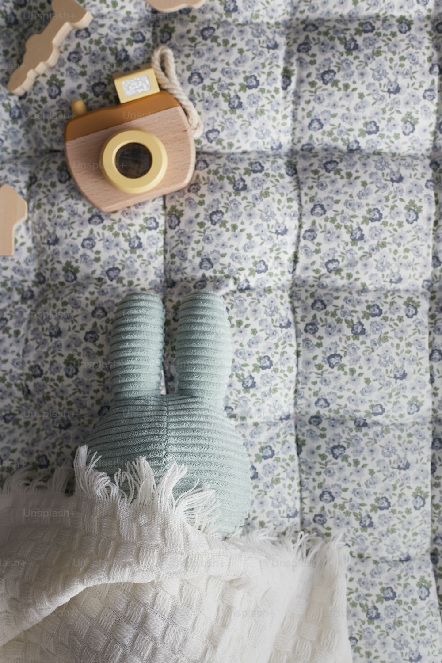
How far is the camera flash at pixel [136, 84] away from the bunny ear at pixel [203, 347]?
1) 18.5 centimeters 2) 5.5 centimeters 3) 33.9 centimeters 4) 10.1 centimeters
1) 18.5 centimeters
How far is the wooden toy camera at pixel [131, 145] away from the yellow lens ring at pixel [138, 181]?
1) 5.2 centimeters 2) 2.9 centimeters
2) 2.9 centimeters
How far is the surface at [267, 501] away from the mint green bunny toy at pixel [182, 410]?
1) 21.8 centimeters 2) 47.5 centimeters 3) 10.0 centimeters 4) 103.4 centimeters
3) 10.0 centimeters
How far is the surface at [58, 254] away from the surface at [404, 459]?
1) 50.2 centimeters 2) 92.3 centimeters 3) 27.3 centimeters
3) 27.3 centimeters
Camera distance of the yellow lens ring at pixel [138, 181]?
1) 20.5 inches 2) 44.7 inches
1) 20.5 inches
